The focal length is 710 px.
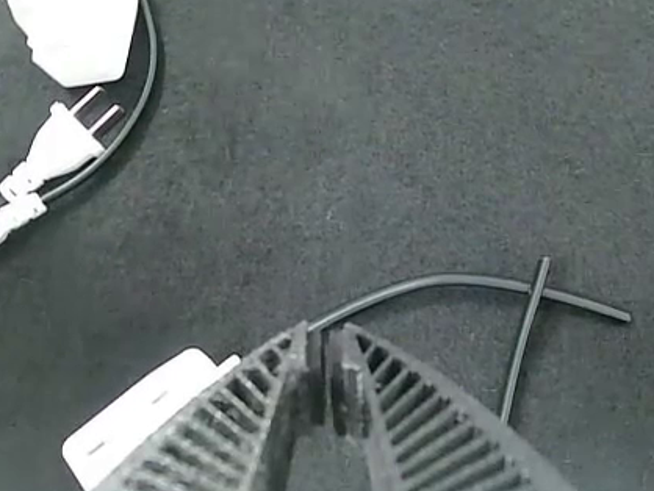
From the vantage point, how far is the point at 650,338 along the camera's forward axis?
21.2 cm

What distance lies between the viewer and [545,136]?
0.242 meters

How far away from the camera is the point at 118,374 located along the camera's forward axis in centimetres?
23.9

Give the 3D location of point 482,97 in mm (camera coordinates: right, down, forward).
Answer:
(56, -53, 252)

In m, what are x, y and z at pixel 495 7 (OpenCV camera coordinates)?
(0.063, -0.090, 0.265)

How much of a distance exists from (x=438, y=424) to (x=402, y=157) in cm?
15.9

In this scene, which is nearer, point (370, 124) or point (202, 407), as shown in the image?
point (202, 407)

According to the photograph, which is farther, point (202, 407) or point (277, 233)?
point (277, 233)

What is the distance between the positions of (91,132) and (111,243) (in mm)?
43

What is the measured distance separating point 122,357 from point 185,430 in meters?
0.146

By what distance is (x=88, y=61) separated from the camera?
27.6 cm

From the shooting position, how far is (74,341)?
0.246 m

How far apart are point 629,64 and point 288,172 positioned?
0.417 ft

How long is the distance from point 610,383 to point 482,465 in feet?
0.440

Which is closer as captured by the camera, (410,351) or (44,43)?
(410,351)

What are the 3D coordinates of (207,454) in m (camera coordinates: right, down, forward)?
(-0.016, 0.028, 0.098)

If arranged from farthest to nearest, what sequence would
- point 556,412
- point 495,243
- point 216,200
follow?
1. point 216,200
2. point 495,243
3. point 556,412

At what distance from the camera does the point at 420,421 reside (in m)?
0.104

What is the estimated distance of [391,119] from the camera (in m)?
0.255

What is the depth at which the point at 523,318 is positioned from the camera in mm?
220

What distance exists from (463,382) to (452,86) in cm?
10.7

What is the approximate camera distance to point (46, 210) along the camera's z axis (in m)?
0.266

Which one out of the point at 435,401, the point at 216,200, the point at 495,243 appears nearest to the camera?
the point at 435,401
